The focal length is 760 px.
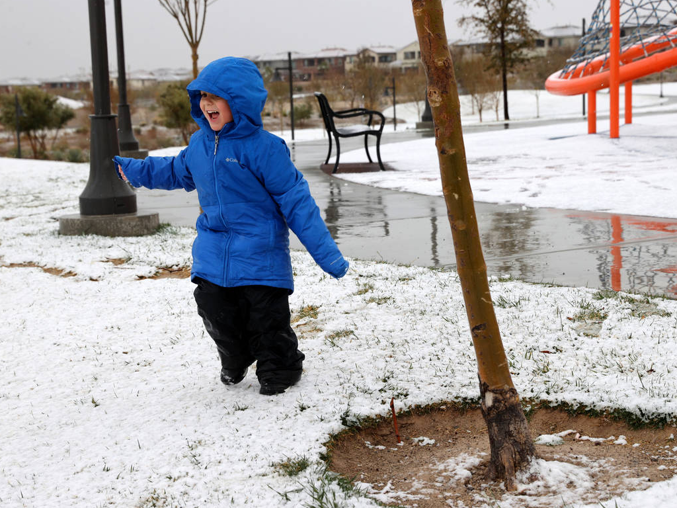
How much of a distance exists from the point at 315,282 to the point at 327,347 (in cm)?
118

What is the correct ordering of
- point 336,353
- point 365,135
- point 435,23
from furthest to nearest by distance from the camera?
point 365,135 → point 336,353 → point 435,23

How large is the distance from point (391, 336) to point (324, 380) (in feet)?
1.75

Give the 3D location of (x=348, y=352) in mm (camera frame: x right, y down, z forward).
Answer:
(42, 428, 3276)

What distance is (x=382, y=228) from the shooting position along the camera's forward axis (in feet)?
20.4

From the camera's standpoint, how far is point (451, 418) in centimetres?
268

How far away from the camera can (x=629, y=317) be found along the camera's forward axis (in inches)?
131

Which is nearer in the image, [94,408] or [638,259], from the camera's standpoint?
[94,408]

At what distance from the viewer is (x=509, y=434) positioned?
7.22 ft

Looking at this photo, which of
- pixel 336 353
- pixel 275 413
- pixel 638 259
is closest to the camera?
pixel 275 413

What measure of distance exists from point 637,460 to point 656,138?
431 inches

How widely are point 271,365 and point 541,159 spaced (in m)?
8.59

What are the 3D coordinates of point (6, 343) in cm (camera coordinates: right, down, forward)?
(-163, 44, 374)

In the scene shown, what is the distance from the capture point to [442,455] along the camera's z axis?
2.43 metres

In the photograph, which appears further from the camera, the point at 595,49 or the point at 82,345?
the point at 595,49

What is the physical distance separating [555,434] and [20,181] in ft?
40.2

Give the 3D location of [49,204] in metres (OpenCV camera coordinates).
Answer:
(-3.53, -0.61, 9.31)

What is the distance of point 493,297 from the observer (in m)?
3.76

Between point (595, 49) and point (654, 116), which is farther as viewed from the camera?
point (654, 116)

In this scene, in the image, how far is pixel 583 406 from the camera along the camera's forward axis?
2609 mm

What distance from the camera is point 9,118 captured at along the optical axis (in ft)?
95.5

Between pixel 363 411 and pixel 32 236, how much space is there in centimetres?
492

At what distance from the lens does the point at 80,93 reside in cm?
4648
